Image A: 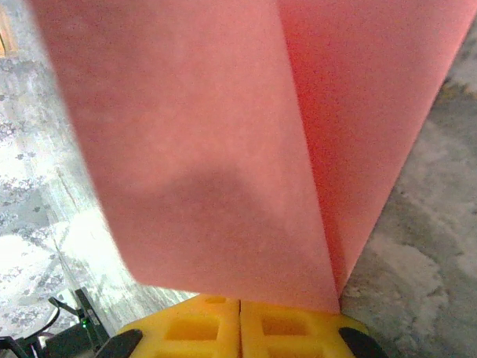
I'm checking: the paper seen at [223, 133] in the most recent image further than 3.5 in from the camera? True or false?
False
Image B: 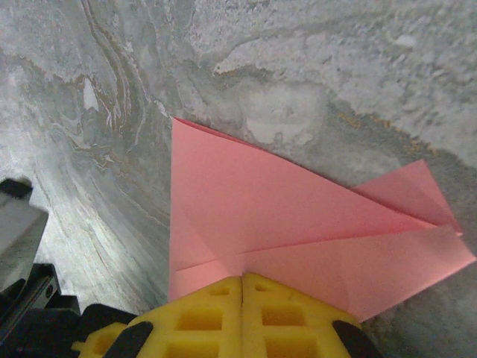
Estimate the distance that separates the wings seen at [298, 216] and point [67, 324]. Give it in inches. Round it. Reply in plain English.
Estimated: 4 in.
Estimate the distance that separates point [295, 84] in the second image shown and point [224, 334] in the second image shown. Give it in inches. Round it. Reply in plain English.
I get 2 in.
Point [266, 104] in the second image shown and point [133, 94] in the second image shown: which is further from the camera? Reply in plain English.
That's point [133, 94] in the second image shown.
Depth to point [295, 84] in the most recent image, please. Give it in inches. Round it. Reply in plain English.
Maybe 3 in.
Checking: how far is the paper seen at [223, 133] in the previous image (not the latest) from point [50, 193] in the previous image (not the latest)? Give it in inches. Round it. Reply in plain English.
Somewhere around 20 in.
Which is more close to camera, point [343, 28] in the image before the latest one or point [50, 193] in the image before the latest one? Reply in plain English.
The closer one is point [343, 28] in the image before the latest one.
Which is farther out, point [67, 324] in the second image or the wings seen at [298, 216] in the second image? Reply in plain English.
Point [67, 324] in the second image is more distant.
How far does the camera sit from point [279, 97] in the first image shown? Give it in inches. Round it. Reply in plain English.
Somewhere near 2 in.
